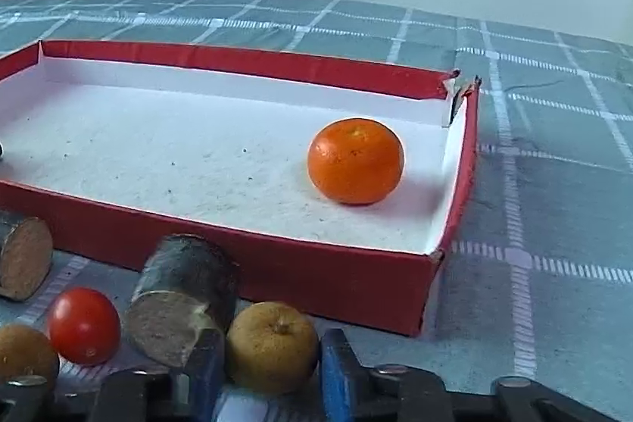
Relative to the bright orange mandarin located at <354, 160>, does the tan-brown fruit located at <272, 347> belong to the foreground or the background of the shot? the foreground
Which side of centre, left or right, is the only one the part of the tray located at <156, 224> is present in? left
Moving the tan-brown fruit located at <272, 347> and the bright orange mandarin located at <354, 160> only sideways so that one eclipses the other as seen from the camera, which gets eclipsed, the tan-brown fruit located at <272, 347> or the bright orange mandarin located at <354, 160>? the bright orange mandarin
